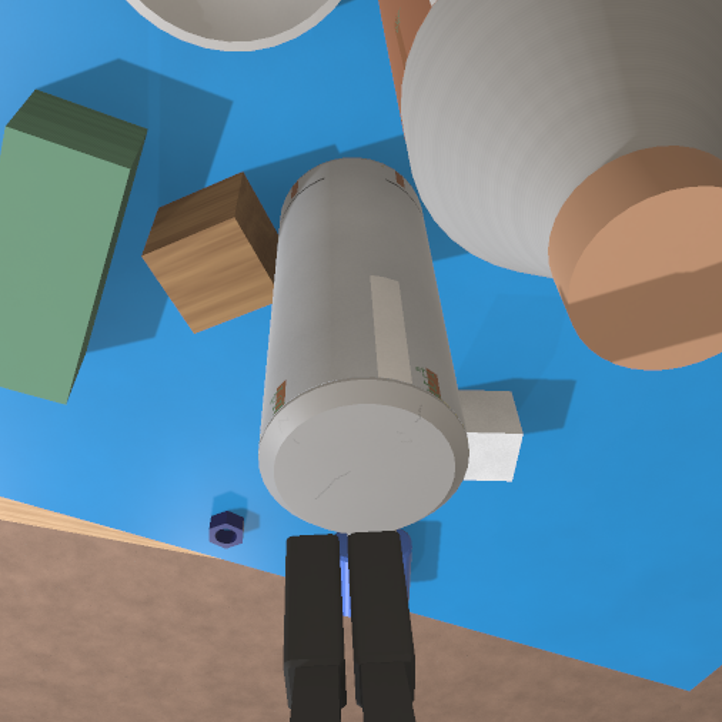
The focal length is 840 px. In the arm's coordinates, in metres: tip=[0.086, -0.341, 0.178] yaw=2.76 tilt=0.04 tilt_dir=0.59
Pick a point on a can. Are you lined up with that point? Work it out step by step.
Can: pixel (358, 357)
Spot straight below the gripper: (332, 39)
Gap right in the image: about 0.004 m
Gap up in the image: about -0.039 m
Image right, in the arm's axes = (cos(yaw), sin(yaw)) = (cos(2.76), sin(2.76)) = (-0.928, 0.372)
Image up, in the arm's axes = (-sin(yaw), cos(yaw)) = (-0.372, -0.928)
Move = gap right * image right + gap up * image up = 0.004 * (-0.928, 0.372) + (-0.039) * (-0.372, -0.928) = (0.011, 0.038) m
Goal = tip + move = (0.086, -0.341) + (0.011, 0.038) = (0.097, -0.303) m
Distance to move = sqrt(0.011^2 + 0.038^2) = 0.040 m
Lined up (within 0.02 m)? 0.040 >= 0.02, so no
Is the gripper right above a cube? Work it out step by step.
Cube: pixel (491, 434)
Spot straight below the gripper: (332, 39)
Gap right in the image: about 0.059 m
Gap up in the image: about -0.153 m
Image right, in the arm's axes = (cos(yaw), sin(yaw)) = (cos(2.76), sin(2.76)) = (-0.928, 0.372)
Image up, in the arm's axes = (-sin(yaw), cos(yaw)) = (-0.372, -0.928)
Move = gap right * image right + gap up * image up = 0.059 * (-0.928, 0.372) + (-0.153) * (-0.372, -0.928) = (0.002, 0.164) m
Goal = tip + move = (0.086, -0.341) + (0.002, 0.164) = (0.088, -0.177) m
Distance to move = sqrt(0.002^2 + 0.164^2) = 0.164 m
Lined up (within 0.02 m)? 0.164 >= 0.02, so no
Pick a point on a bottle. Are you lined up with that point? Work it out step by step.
Bottle: pixel (584, 136)
Spot straight below the gripper: (332, 39)
Gap right in the image: about 0.039 m
Gap up in the image: about 0.032 m (as if seen from straight overhead; perspective puts the point's pixel below the landing spot)
Image right, in the arm's axes = (cos(yaw), sin(yaw)) = (cos(2.76), sin(2.76)) = (-0.928, 0.372)
Image up, in the arm's axes = (-sin(yaw), cos(yaw)) = (-0.372, -0.928)
Move = gap right * image right + gap up * image up = 0.039 * (-0.928, 0.372) + 0.032 * (-0.372, -0.928) = (-0.048, -0.015) m
Goal = tip + move = (0.086, -0.341) + (-0.048, -0.015) = (0.038, -0.356) m
Distance to move = sqrt((-0.048)^2 + (-0.015)^2) = 0.050 m
Lined up (within 0.02 m)? 0.050 >= 0.02, so no
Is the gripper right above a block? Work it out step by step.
Block: pixel (214, 253)
Spot straight below the gripper: (332, 39)
Gap right in the image: about -0.042 m
Gap up in the image: about -0.059 m
Image right, in the arm's axes = (cos(yaw), sin(yaw)) = (cos(2.76), sin(2.76)) = (-0.928, 0.372)
Image up, in the arm's axes = (-sin(yaw), cos(yaw)) = (-0.372, -0.928)
Move = gap right * image right + gap up * image up = -0.042 * (-0.928, 0.372) + (-0.059) * (-0.372, -0.928) = (0.061, 0.039) m
Goal = tip + move = (0.086, -0.341) + (0.061, 0.039) = (0.147, -0.302) m
Distance to move = sqrt(0.061^2 + 0.039^2) = 0.072 m
Lined up (within 0.02 m)? 0.072 >= 0.02, so no
